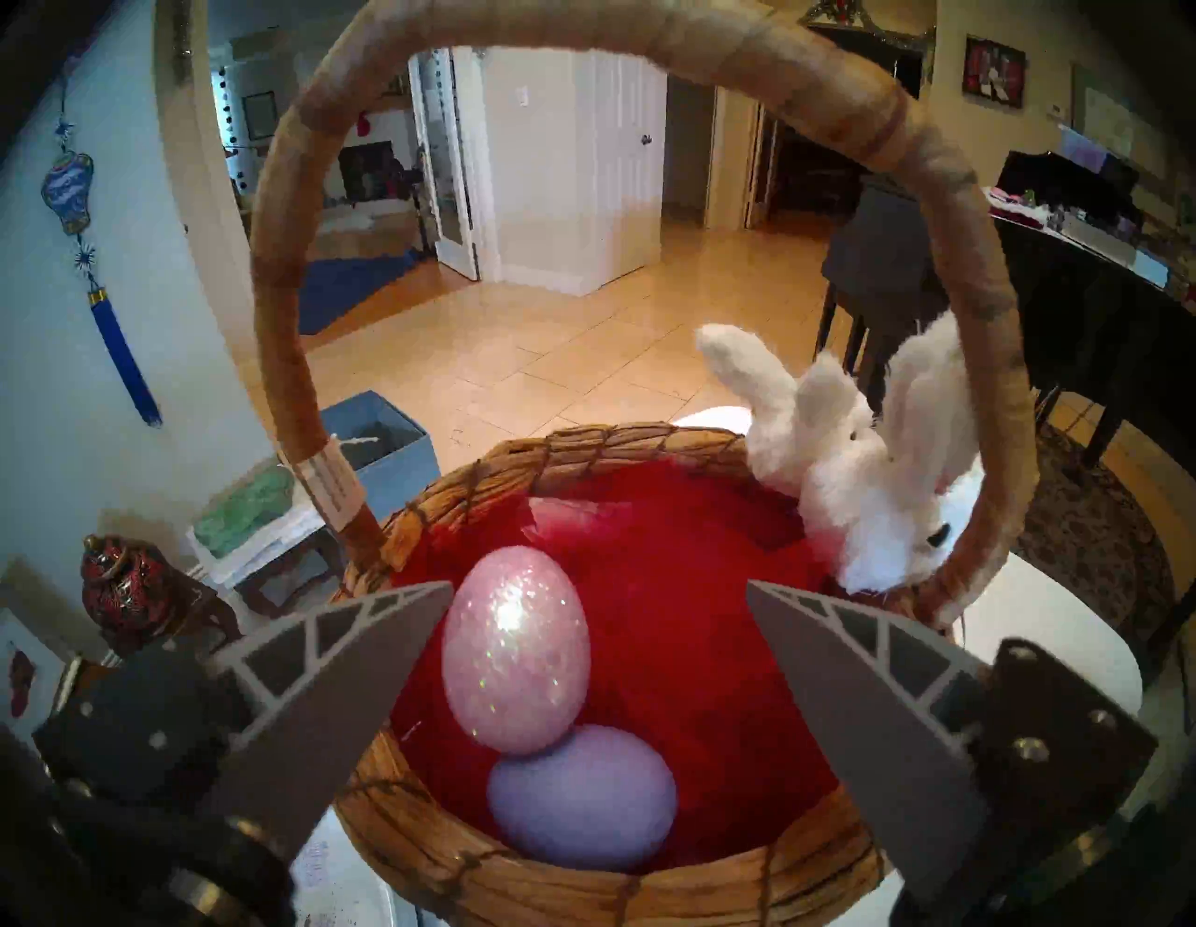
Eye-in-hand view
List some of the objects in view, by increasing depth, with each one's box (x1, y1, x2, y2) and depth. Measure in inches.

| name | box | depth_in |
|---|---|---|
| wicker basket | [252, 0, 1037, 927] | 3.9 |
| purple egg | [487, 725, 677, 872] | 4.3 |
| pink glitter egg | [442, 546, 590, 755] | 4.6 |
| white plush bunny | [697, 312, 983, 594] | 5.6 |
| blue fabric box | [320, 392, 440, 522] | 46.1 |
| blue rug | [299, 248, 423, 335] | 128.2 |
| framed picture | [242, 92, 279, 141] | 158.9 |

